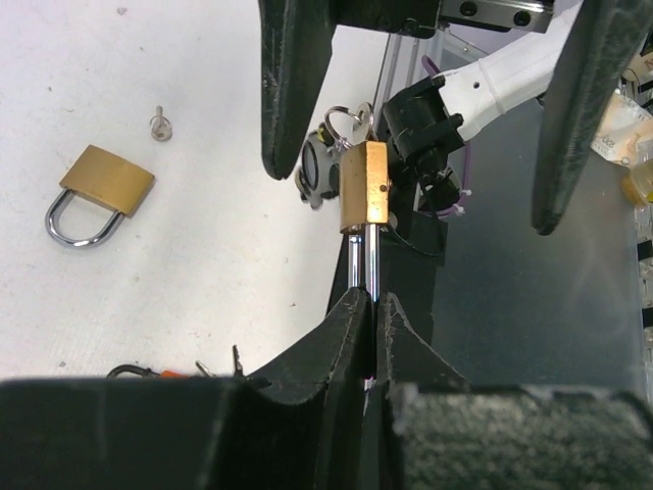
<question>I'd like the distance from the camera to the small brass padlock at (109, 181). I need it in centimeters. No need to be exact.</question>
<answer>43 cm</answer>
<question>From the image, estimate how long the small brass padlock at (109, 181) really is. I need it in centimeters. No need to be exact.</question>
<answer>10 cm</answer>
